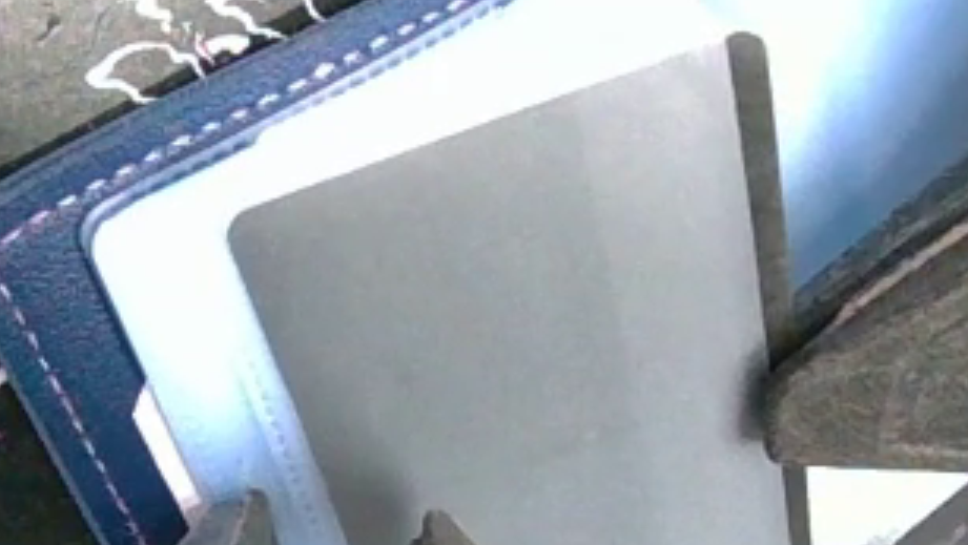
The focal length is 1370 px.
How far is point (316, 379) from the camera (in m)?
0.144
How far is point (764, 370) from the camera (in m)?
0.163
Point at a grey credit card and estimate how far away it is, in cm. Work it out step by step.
Position in the image: (515, 285)
Endpoints: (328, 486), (769, 326)
Span in pixels = √((769 - 328)² + (486 - 326)²) = 469 px
Real span ≈ 5.5 cm
Distance = focal length · real span / span in pixels = 1370 · 5.5 / 469 = 16.1 cm
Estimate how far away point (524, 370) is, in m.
0.152
